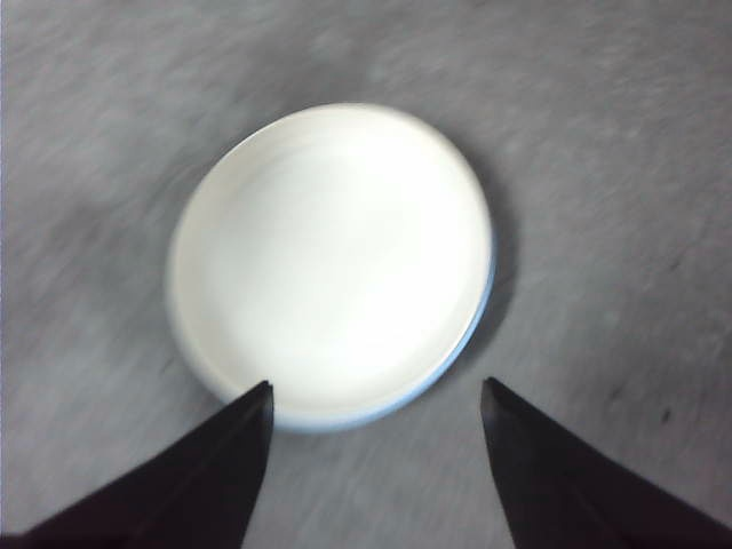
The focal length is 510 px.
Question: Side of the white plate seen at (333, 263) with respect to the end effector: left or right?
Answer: left

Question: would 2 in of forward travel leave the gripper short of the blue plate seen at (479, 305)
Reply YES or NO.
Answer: YES

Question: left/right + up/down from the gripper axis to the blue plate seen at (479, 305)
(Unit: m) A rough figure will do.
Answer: right 0.06 m, down 0.04 m

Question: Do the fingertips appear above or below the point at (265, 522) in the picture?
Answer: above

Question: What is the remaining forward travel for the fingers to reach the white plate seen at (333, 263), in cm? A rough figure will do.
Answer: 21 cm

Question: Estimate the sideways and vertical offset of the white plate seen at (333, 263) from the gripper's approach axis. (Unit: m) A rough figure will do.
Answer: left 0.03 m, down 0.04 m

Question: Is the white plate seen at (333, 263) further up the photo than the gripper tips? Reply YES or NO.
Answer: YES

